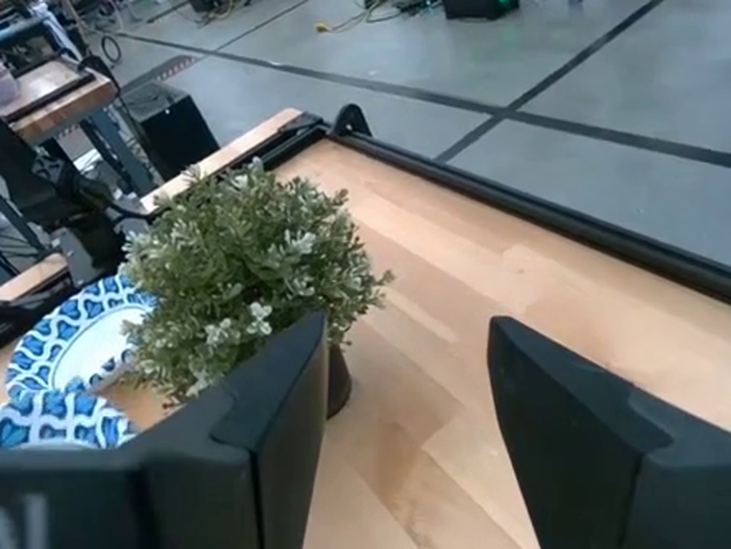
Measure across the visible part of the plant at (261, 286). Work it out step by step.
Physical span ≈ 16.7 cm
Endpoints: (129, 279), (384, 294)
Span in the image = √((384 - 129)² + (294 - 279)²) = 255 px
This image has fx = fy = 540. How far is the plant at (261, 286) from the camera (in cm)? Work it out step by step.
Depth = focal length · physical span / span in the image = 540 · 16.7 / 255 = 35.4 cm
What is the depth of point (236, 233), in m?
0.343
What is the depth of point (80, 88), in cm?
168.0
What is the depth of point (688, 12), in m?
2.486
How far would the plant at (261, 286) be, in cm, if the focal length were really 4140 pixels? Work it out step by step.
Depth = focal length · physical span / span in the image = 4140 · 16.7 / 255 = 271.1 cm
